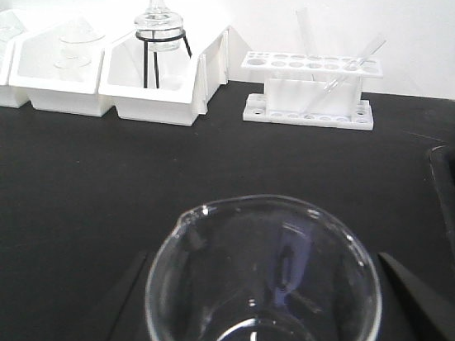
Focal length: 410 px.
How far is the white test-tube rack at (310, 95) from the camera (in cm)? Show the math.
True size: about 11.0 cm
Edges: (308, 125), (313, 56)
Apparent size = sqrt((313 - 308)^2 + (125 - 56)^2) = 69 px
Distance = focal length * true size / apparent size = 410 * 11.0 / 69 = 65.4 cm
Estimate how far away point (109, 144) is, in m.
0.618
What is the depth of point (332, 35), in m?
0.743
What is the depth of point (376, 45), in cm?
65.7
